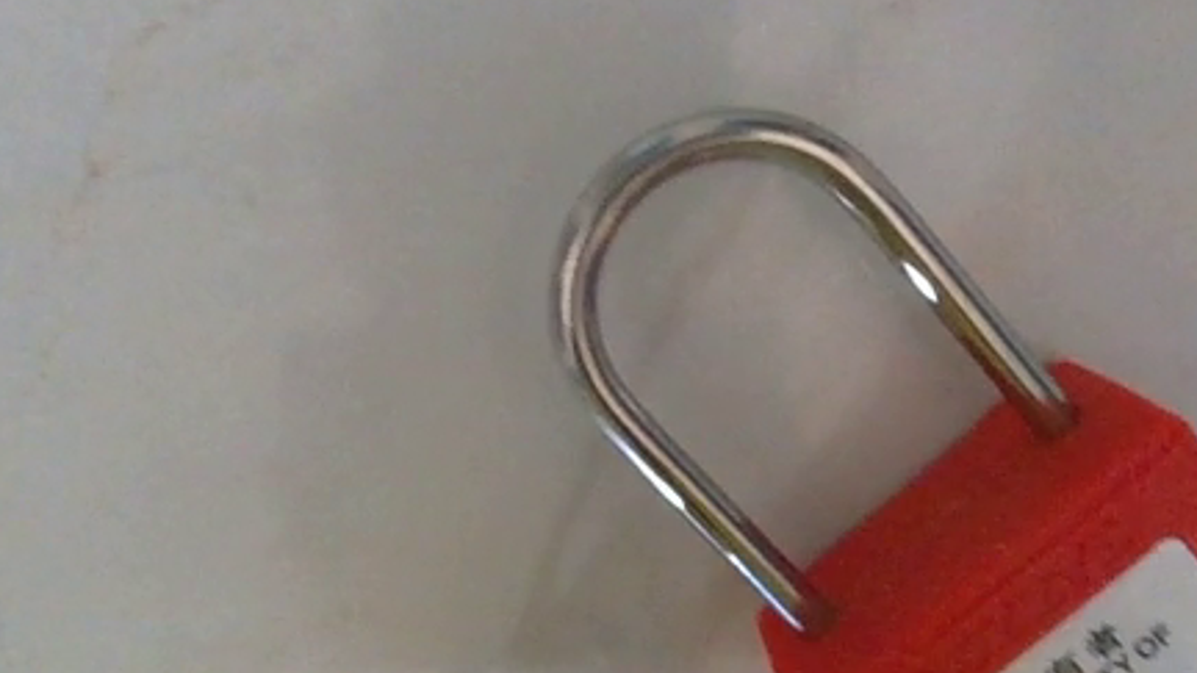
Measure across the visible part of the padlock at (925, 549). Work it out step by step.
Physical size ~ 3.8 cm
Edges: (774, 668), (1130, 390)
Size in pixels = sqrt((1130 - 774)**2 + (668 - 390)**2) = 452 px
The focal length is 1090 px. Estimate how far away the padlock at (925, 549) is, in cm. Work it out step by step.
Depth = focal length * physical size / size in pixels = 1090 * 3.8 / 452 = 9.2 cm
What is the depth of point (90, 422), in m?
0.098
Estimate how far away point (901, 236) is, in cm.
8.9
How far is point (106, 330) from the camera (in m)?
0.095
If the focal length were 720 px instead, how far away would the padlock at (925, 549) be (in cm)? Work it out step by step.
Depth = focal length * physical size / size in pixels = 720 * 3.8 / 452 = 6.1 cm
